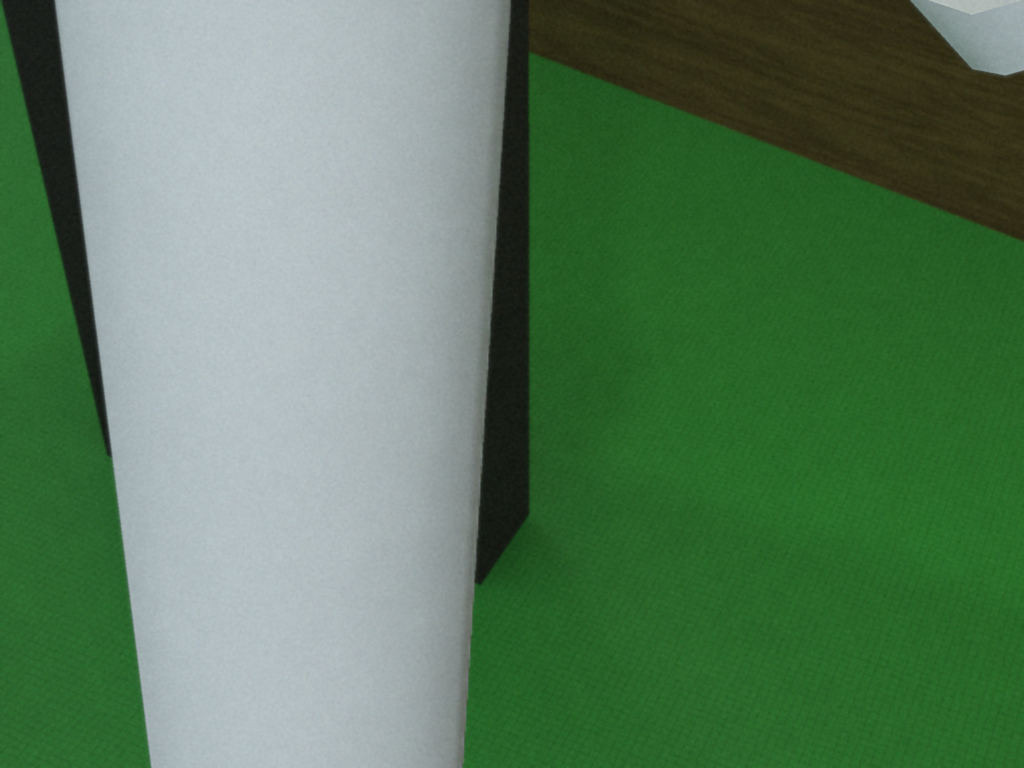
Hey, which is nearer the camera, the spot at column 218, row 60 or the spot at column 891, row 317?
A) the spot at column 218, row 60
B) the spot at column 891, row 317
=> A
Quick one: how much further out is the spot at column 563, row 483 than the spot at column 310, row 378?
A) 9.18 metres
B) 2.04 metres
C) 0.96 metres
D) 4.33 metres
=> B
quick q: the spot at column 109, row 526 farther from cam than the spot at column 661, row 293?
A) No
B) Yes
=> A
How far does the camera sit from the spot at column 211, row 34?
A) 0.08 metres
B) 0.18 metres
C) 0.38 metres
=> B
